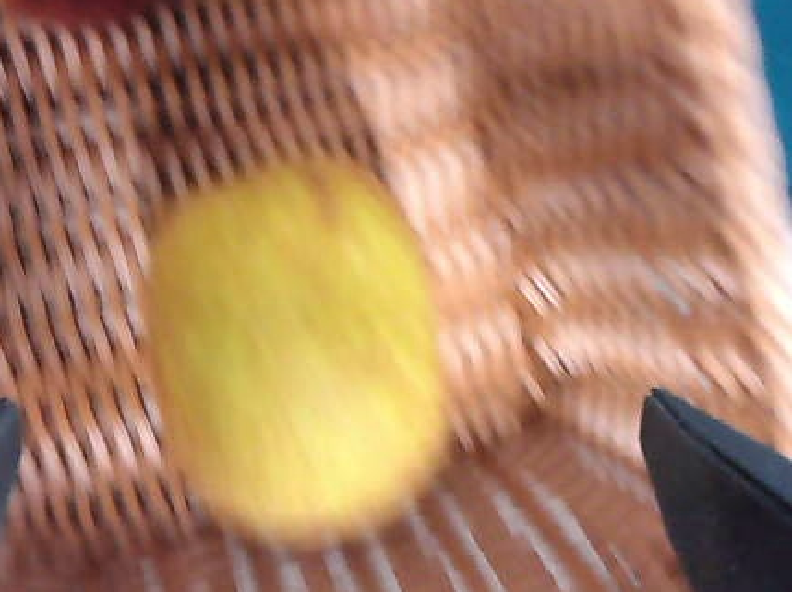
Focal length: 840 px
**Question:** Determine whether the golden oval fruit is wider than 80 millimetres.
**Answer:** nope

